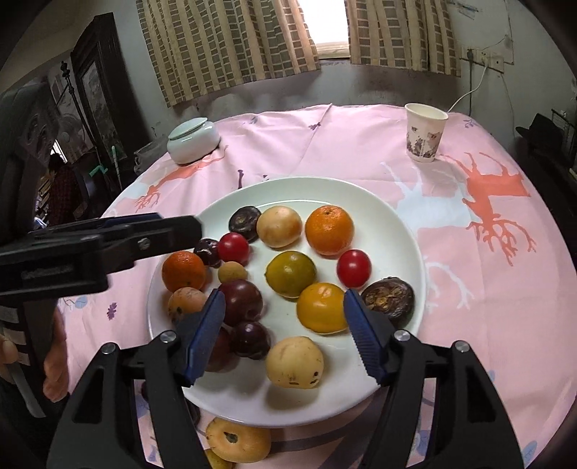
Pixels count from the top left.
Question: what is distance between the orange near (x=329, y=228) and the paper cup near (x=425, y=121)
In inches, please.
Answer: 9.2

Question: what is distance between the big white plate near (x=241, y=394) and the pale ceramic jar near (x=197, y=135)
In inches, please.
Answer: 19.8

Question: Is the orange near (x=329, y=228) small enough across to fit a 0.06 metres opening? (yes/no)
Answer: yes

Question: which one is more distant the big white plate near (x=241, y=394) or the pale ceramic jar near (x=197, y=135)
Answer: pale ceramic jar

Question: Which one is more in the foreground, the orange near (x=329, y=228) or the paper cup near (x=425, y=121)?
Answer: orange

